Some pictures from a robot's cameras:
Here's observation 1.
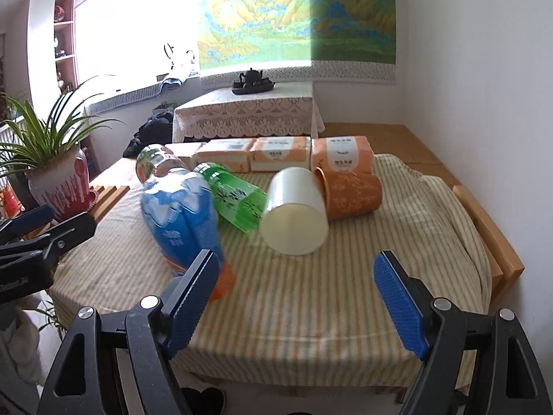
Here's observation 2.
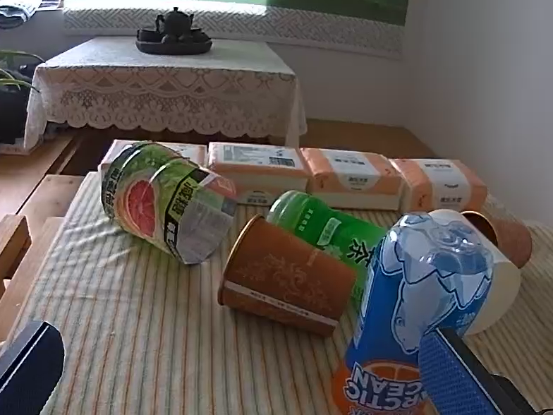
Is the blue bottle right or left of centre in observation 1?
left
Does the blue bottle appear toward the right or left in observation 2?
right
